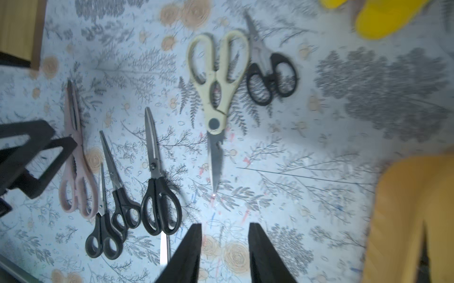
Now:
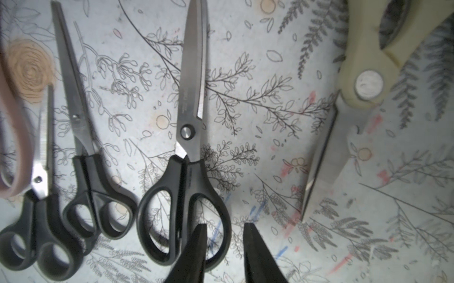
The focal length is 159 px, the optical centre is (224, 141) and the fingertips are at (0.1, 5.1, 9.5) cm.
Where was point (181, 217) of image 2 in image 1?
[157, 207]
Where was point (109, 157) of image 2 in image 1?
[127, 188]
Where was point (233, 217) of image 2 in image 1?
[184, 202]
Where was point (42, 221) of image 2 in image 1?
[103, 226]
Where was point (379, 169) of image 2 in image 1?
[243, 157]
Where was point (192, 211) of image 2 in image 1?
[163, 204]
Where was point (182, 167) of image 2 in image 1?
[154, 182]
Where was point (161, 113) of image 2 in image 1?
[144, 161]
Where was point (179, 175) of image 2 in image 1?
[153, 187]
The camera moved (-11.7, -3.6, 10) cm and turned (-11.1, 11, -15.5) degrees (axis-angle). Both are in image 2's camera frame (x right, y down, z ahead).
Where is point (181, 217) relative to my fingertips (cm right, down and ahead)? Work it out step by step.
In image 1: (157, 207)
Lens distortion: small
With the camera's turn undone = (157, 207) rotated by (11.1, -11, 15.5) degrees = (110, 154)
Disparity in x = 110 − 181 = -71 px
Pixels from centre = 110 − 224 = -114 px
Depth = (focal length × move right − pixels from centre × move ahead) ÷ disparity = (159 × (-11.7) − (-114) × 10) ÷ (-71) = (-1860.3 − (-1140)) ÷ (-71) = -720.3 ÷ (-71) = 10.1 cm
Right of the camera ≈ -2.7 cm
Down from the camera ≈ 4.5 cm
From the fingertips = (right, down, depth) − fingertips = (-2.7, 4.5, 10.1) − (0.1, 5.1, 9.5) = (-2.8, -0.6, 0.6) cm
Between the fingers? maybe
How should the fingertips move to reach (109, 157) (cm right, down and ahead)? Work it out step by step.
In image 1: (127, 188)
Lens distortion: small
With the camera's turn undone = (127, 188) rotated by (11.1, -11, 15.5) degrees = (76, 126)
Disparity in x = 76 − 109 = -33 px
Pixels from centre = 76 − 224 = -148 px
Depth = (focal length × move right − pixels from centre × move ahead) ÷ disparity = (159 × (-11.7) − (-148) × 10) ÷ (-33) = (-1860.3 − (-1480)) ÷ (-33) = -380.3 ÷ (-33) = 11.5 cm
Right of the camera = (x − centre x) × depth ÷ focal length = (109 − 224) × 11.5 ÷ 159 = -8.3 cm
Down from the camera = (y − centre y) × depth ÷ focal length = (157 − 141) × 11.5 ÷ 159 = 1.2 cm
From the fingertips = (right, down, depth) − fingertips = (-8.3, 1.2, 11.5) − (0.1, 5.1, 9.5) = (-8.4, -3.9, 2.0) cm
Between the fingers? no
